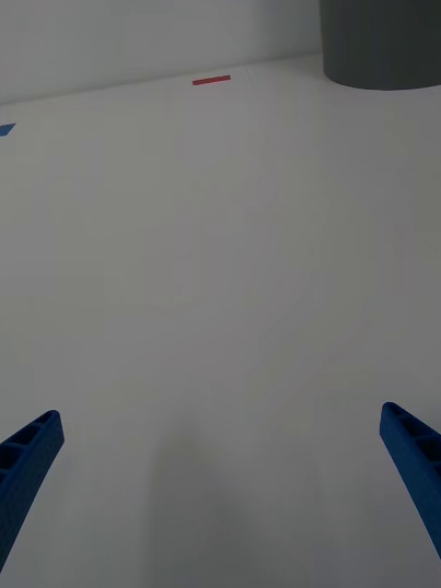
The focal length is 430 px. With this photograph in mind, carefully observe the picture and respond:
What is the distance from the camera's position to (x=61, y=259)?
28.0 cm

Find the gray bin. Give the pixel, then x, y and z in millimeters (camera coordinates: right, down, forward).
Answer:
[402,10], at (155, -243, 364)

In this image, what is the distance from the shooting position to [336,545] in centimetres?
13.7

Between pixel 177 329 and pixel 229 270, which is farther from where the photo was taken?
pixel 229 270

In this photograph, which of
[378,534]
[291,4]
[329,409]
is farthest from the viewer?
[291,4]

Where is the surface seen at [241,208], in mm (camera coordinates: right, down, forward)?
(14, -59, 294)

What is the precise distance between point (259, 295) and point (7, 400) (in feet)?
0.438

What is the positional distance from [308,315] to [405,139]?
0.676 feet

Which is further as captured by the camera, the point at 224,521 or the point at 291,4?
the point at 291,4

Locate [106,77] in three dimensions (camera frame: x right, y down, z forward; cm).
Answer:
(-14.5, -27.6, 54.6)

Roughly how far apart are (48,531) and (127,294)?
125 millimetres

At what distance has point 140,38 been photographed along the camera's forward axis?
520 millimetres

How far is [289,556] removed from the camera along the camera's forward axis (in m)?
0.137

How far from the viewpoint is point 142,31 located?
1.689 feet

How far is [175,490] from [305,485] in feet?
0.157

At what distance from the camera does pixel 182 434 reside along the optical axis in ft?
0.574

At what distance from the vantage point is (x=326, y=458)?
159 mm

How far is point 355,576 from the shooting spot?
130 millimetres
